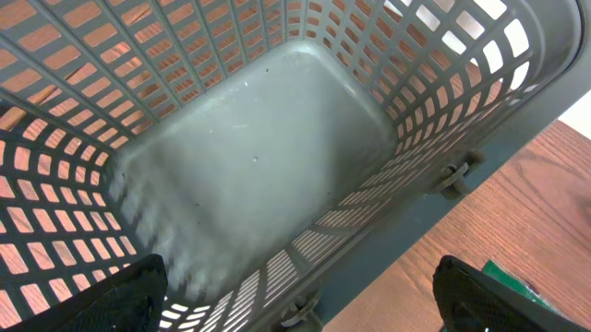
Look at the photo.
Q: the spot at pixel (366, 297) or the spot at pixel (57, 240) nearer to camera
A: Should be the spot at pixel (57, 240).
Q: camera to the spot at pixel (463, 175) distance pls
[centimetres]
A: 15.2 cm.
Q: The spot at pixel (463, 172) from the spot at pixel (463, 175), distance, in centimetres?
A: That's roughly 0.3 cm.
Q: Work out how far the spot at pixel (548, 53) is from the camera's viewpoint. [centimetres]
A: 19.8 cm from the camera.
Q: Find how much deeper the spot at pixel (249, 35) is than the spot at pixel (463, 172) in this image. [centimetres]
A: Just about 22.3 cm.
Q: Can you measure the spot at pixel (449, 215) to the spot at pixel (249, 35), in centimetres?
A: About 36.5 cm, straight-line.
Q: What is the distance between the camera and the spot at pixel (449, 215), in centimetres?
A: Roughly 42.5 cm from the viewpoint.
